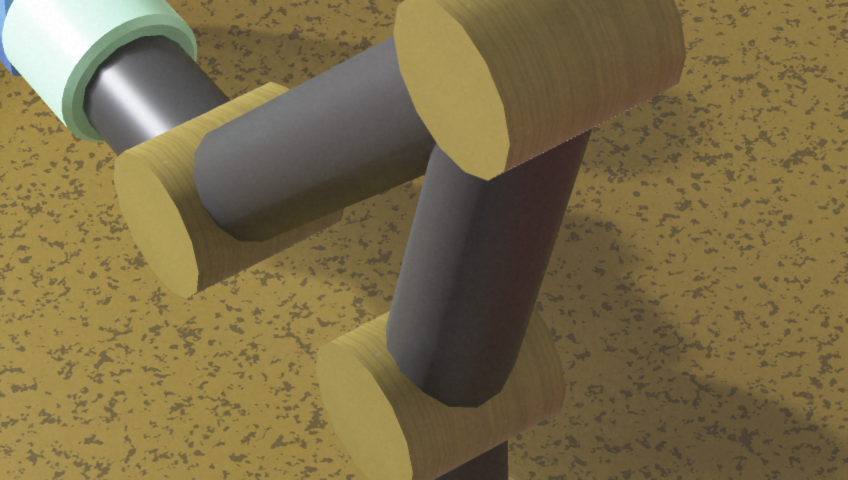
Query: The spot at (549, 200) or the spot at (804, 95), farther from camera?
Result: spot at (804, 95)
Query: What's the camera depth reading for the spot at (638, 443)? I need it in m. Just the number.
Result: 1.41
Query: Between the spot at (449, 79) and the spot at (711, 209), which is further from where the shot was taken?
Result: spot at (711, 209)
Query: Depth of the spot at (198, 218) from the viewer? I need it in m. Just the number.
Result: 1.33
